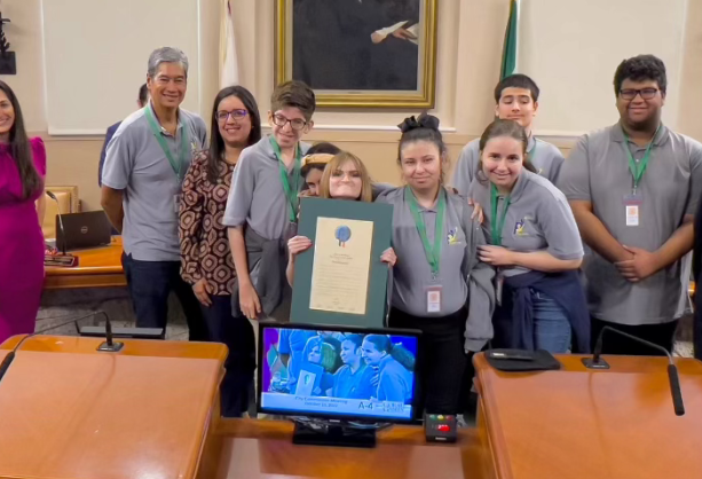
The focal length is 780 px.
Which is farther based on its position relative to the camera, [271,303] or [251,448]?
[271,303]

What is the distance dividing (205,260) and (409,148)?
36.6 inches

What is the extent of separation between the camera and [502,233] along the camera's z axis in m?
2.59

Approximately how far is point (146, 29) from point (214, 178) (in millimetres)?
3214

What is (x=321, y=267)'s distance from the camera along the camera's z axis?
2.32m

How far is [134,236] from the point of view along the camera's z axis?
305 centimetres

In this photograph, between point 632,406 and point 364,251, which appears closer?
point 632,406

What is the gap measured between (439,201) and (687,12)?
4.01 metres

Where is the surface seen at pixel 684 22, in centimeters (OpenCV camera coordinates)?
(229, -150, 564)

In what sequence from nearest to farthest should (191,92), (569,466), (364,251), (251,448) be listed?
(569,466) → (251,448) → (364,251) → (191,92)

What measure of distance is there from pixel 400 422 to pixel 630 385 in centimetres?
50

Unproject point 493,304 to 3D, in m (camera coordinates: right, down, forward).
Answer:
(0.45, 0.21, 2.55)

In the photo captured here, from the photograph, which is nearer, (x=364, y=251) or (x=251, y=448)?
(x=251, y=448)

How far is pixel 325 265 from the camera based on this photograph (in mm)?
2322

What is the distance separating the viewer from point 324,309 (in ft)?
7.61

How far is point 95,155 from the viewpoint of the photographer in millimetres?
5760

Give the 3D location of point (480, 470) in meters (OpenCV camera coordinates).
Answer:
(0.27, 0.49, 1.70)

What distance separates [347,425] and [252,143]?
140 centimetres

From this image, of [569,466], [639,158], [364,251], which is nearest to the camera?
[569,466]

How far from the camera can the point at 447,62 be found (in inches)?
227

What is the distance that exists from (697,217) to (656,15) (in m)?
3.47

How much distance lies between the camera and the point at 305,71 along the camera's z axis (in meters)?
5.72

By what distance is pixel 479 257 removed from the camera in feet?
8.38
